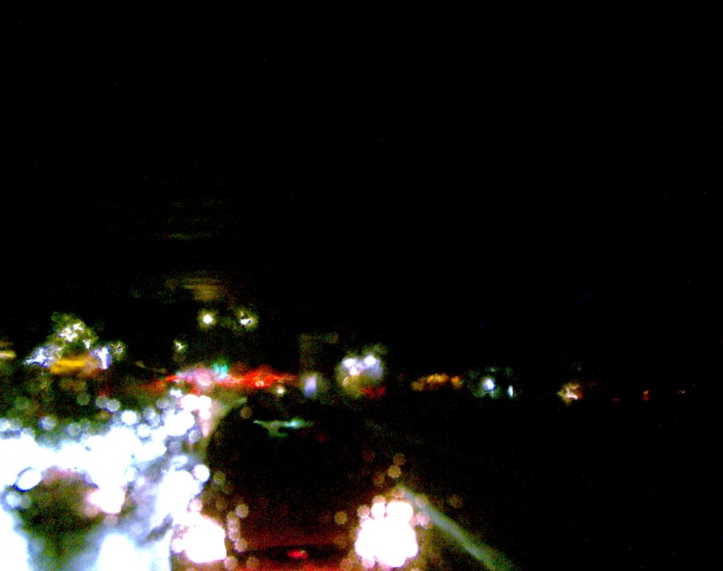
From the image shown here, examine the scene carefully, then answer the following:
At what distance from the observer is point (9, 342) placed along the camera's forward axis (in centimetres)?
2381

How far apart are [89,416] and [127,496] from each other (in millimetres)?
1314

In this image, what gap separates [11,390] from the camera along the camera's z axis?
23.7m

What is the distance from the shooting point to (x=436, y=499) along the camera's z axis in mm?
7750

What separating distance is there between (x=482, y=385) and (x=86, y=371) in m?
51.7

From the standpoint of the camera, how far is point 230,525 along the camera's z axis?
352 cm

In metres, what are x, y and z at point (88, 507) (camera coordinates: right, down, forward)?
(-3.77, 2.99, 7.41)

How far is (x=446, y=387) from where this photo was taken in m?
64.2

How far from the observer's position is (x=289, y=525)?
138 inches

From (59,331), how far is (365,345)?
34.1 meters

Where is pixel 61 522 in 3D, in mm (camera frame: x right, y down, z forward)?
(-4067, 3147, 7221)

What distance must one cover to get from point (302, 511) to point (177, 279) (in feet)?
48.9

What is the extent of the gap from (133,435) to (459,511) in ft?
17.1

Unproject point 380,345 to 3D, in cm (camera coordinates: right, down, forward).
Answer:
(189, 623, 6271)

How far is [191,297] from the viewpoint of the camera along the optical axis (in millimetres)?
21269

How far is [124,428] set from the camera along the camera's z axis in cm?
963

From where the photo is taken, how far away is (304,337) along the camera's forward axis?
4168 centimetres
